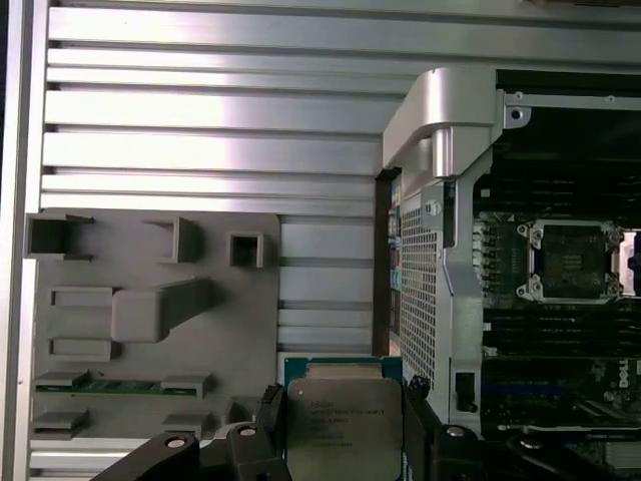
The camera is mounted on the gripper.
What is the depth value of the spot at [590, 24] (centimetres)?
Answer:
37.6
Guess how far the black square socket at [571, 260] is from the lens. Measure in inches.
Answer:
14.0
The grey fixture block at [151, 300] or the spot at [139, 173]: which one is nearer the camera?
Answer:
grey fixture block at [151, 300]
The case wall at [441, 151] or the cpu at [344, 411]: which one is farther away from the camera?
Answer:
case wall
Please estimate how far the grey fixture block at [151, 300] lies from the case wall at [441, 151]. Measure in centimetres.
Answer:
17.9
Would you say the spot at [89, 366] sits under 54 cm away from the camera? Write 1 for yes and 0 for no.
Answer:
1
